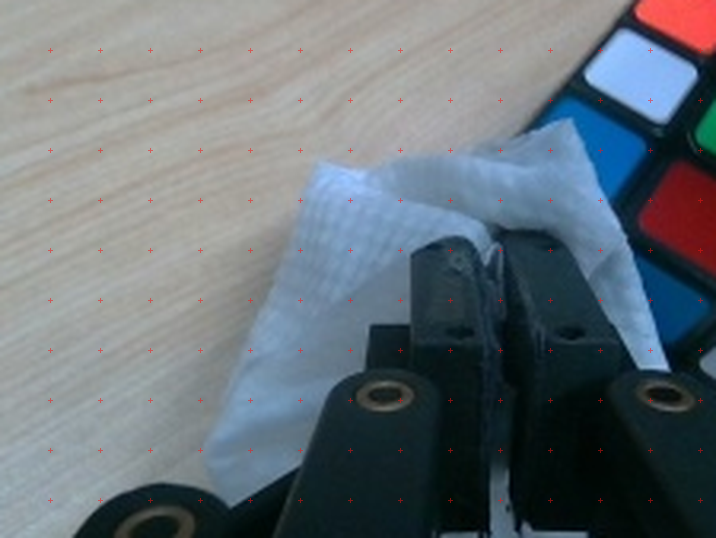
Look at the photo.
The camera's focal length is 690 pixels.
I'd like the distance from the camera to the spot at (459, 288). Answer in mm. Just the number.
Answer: 79
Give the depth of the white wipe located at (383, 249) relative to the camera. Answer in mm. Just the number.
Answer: 96
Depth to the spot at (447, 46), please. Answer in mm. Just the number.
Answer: 182
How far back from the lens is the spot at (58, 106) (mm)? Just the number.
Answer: 170
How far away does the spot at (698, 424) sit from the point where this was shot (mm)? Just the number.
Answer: 60
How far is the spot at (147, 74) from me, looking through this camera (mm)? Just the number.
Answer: 175
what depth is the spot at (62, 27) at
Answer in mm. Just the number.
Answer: 183
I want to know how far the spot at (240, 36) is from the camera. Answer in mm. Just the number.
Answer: 182
